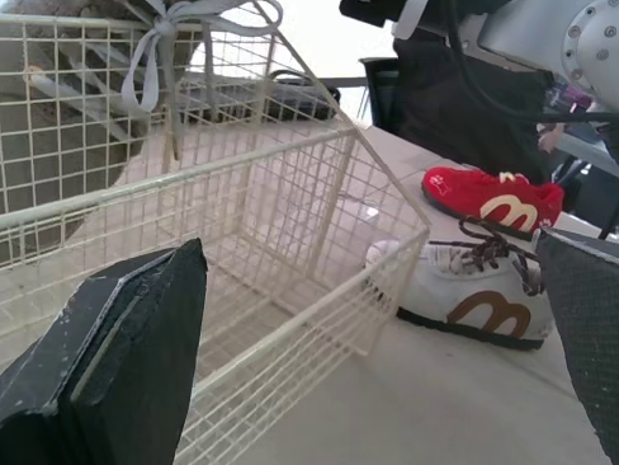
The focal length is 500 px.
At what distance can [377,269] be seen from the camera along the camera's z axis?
1.007ft

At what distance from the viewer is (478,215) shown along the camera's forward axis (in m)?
0.60

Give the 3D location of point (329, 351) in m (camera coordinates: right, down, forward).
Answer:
(0.014, 0.081, 0.344)

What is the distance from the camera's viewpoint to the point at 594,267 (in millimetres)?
79

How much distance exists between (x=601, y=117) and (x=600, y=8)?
0.06 meters

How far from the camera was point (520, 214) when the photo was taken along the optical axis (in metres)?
0.59

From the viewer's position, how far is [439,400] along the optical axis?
1.091 feet

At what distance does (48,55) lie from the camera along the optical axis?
0.782ft

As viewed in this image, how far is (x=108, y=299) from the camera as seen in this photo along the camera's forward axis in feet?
0.23

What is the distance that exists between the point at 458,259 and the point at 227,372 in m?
0.26

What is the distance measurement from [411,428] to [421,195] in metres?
0.39

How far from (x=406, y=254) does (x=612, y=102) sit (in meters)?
0.15

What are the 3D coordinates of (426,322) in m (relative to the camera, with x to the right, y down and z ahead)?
(0.096, 0.072, 0.405)

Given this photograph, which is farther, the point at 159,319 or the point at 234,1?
the point at 234,1

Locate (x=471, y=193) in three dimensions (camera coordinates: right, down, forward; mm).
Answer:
(197, -47, 602)

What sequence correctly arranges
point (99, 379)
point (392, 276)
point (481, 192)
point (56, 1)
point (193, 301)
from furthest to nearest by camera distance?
1. point (481, 192)
2. point (392, 276)
3. point (56, 1)
4. point (193, 301)
5. point (99, 379)

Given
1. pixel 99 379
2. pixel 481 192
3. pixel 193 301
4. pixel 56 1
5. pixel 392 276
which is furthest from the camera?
pixel 481 192

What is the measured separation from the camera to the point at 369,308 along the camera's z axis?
1.191 ft

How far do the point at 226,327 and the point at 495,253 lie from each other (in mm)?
216

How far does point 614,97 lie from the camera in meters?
0.26

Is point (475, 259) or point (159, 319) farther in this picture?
point (475, 259)

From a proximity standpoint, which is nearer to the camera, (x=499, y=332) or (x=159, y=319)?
(x=159, y=319)

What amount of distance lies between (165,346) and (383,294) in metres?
0.30
